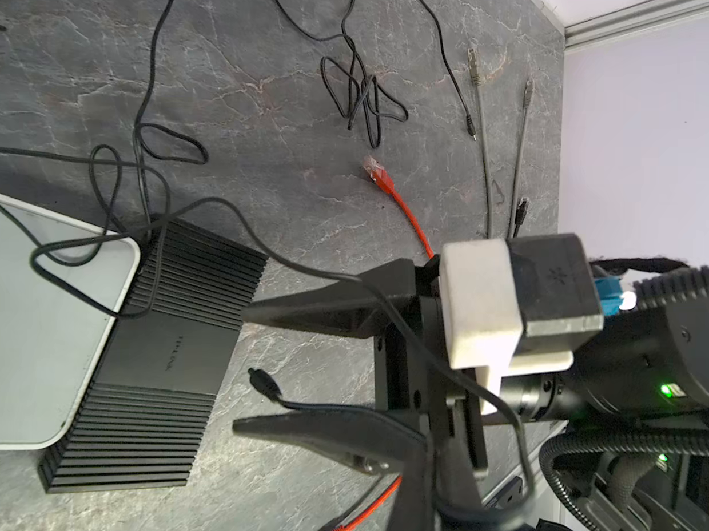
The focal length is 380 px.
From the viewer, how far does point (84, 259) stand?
22.8 centimetres

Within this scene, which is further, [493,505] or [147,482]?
[493,505]

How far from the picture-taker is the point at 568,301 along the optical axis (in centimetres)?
10.0

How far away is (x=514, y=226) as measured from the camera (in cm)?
55.3

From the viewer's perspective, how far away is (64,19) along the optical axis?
0.232 metres

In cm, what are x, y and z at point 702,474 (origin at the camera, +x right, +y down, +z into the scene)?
(21.2, 12.1, 20.5)

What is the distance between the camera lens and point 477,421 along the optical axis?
17.1cm

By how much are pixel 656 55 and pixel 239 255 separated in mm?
754

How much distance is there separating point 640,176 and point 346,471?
65.3 centimetres

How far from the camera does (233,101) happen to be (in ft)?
0.943

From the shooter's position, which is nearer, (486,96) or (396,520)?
(396,520)

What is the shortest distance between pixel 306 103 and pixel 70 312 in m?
0.202

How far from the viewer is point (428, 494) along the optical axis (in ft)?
0.246

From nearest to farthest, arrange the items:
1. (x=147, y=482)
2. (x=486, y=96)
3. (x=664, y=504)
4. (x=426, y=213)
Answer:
1. (x=664, y=504)
2. (x=147, y=482)
3. (x=426, y=213)
4. (x=486, y=96)

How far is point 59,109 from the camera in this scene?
0.234 metres

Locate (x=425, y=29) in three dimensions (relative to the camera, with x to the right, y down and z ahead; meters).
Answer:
(0.078, -0.240, 0.402)

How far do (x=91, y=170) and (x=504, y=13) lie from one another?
0.519m

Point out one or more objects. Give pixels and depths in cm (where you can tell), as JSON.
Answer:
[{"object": "black switch", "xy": [170, 348], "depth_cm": 25.3}, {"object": "barrel plug", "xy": [262, 379]}]
